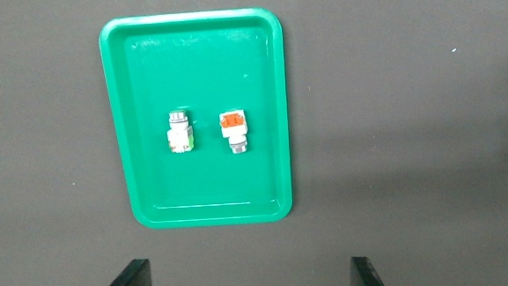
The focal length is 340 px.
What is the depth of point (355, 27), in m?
0.507
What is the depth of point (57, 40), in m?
0.511
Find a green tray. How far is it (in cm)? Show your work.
Location: (207, 63)
Opposite edges: (188, 13), (204, 224)
Size in pixels = sqrt((204 - 188)^2 + (224 - 13)^2) = 212 px
Actual size ≈ 32.8 cm
Distance = focal length * actual size / size in pixels = 340 * 32.8 / 212 = 52.6 cm
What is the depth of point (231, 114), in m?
0.515
